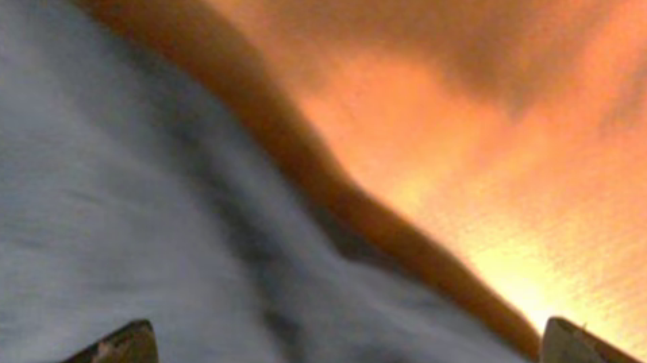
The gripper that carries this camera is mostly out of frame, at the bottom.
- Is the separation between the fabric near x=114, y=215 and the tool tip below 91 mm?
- Nope.
